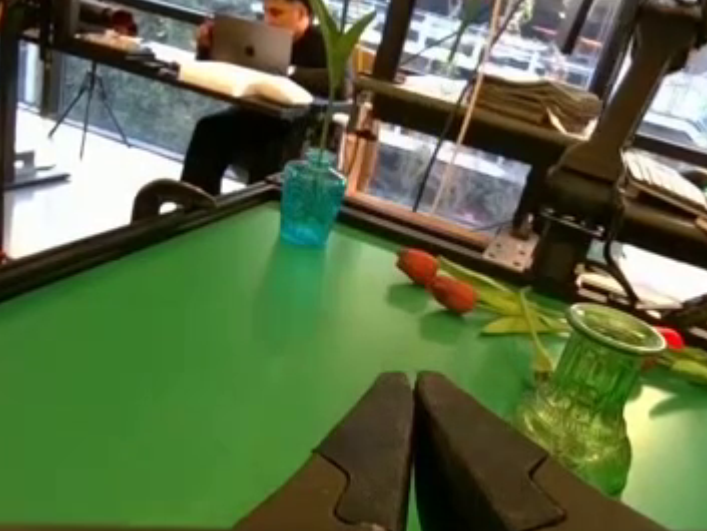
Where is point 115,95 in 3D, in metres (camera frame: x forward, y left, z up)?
(3.990, 1.459, 1.039)

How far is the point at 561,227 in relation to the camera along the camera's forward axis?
2.431ft

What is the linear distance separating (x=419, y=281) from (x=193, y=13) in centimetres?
345.6

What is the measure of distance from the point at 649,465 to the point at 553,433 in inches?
7.64

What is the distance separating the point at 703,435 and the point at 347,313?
324mm

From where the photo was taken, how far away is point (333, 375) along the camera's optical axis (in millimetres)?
491

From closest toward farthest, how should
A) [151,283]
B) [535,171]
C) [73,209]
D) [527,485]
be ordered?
[527,485] < [151,283] < [535,171] < [73,209]

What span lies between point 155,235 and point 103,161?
3.64 meters

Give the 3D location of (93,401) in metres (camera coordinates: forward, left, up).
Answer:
(0.392, 0.160, -0.084)

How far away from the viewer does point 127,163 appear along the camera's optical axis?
4035 millimetres

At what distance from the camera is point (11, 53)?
2.58 metres

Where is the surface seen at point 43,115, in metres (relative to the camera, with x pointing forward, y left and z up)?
(4.145, 1.981, 0.956)

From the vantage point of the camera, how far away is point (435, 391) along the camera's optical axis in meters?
0.10

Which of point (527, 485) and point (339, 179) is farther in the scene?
point (339, 179)

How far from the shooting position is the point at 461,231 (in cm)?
90.0

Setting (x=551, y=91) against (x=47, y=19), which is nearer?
(x=551, y=91)

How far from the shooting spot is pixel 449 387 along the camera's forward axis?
9.7 centimetres

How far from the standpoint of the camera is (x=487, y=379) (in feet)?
1.79

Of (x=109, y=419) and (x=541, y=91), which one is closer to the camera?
(x=109, y=419)

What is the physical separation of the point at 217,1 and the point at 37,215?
154.7cm

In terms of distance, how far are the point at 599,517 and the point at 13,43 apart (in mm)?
2840

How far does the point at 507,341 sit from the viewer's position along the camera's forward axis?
0.62 m

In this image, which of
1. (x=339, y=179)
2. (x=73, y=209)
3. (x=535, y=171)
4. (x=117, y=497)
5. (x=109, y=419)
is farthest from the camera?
(x=73, y=209)
